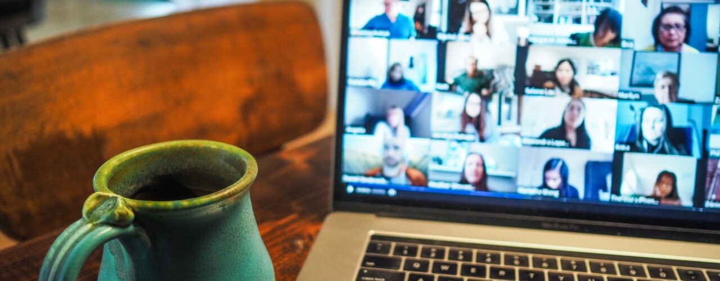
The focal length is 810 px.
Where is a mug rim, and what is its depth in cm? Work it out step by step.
Position in the image: (185, 203)
Edge pixels: (93, 178), (257, 172)
Size in pixels = sqrt((257 - 93)^2 + (178 - 172)^2) = 164 px
Real size: about 9.0 cm
Distance = focal length * real size / size in pixels = 810 * 9.0 / 164 = 44.5 cm
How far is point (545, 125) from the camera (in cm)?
60.5
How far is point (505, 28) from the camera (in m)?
0.601
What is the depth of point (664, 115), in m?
0.588
